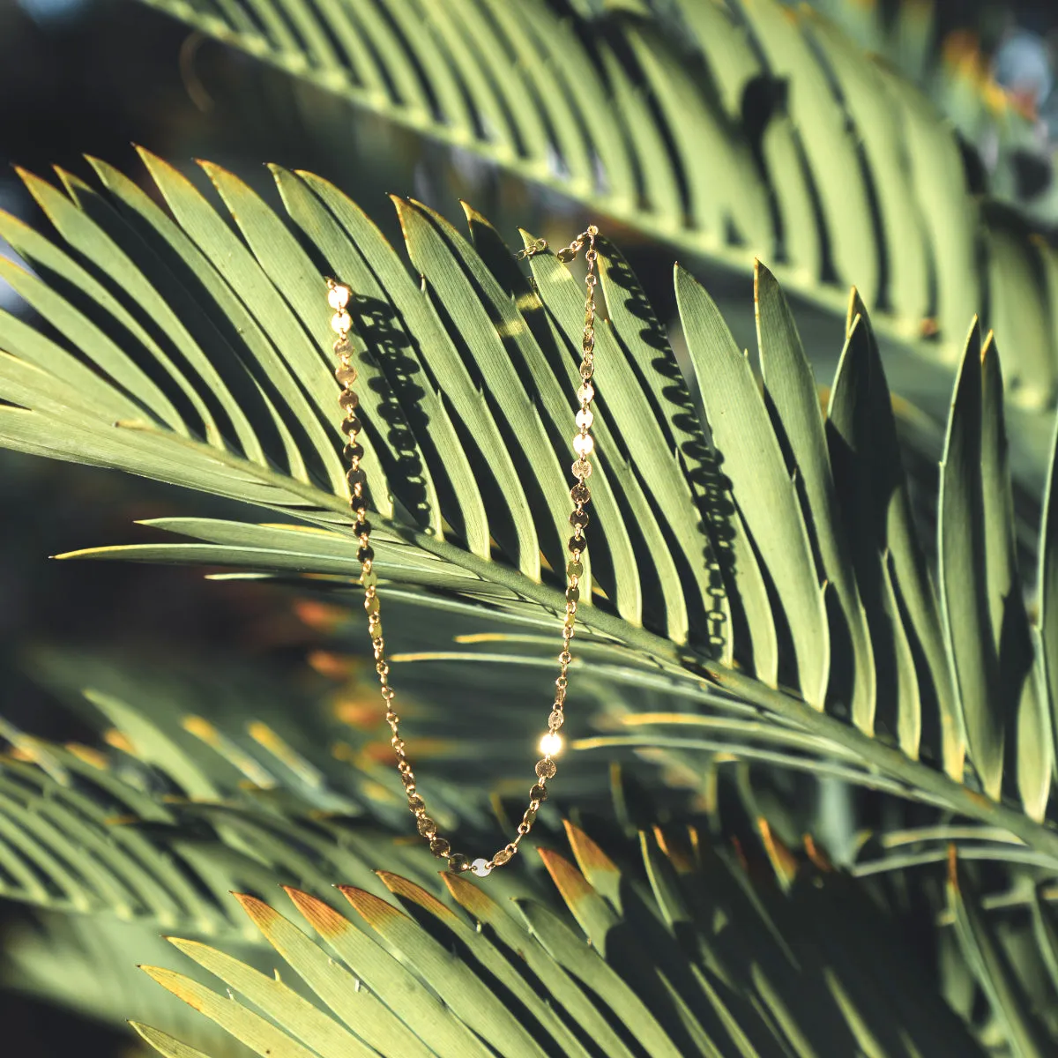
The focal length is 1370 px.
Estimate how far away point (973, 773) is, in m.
0.412
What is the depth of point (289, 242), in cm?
34.6
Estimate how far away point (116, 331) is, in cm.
35.8
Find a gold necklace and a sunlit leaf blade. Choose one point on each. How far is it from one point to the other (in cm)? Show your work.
Gold necklace: at (576, 552), depth ≈ 37.3 cm
Sunlit leaf blade: at (816, 491), depth ≈ 37.9 cm
Offset in the image plane ≈ 6.9 cm
Depth offset = 37.9 - 37.3 = 0.6 cm
Straight-line distance = sqrt(offset in the image plane^2 + depth offset^2) = sqrt(6.9^2 + 0.6^2) = 6.9 cm
